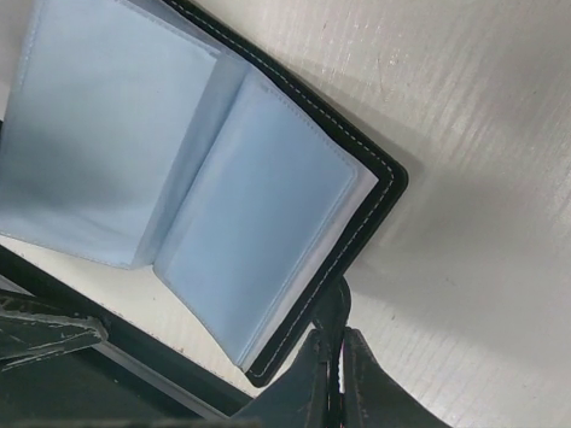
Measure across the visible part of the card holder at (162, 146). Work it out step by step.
True span ≈ 12.5 cm
Edges: (19, 74), (347, 265)
Apparent span = sqrt((347 - 19)^2 + (265 - 74)^2) = 380 px
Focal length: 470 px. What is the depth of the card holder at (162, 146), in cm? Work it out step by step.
Depth = focal length * true span / apparent span = 470 * 12.5 / 380 = 15.5 cm
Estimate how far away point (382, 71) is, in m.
0.150
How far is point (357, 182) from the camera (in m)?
0.137
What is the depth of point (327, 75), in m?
0.156
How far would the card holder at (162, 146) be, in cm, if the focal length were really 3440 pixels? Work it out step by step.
Depth = focal length * true span / apparent span = 3440 * 12.5 / 380 = 113.2 cm
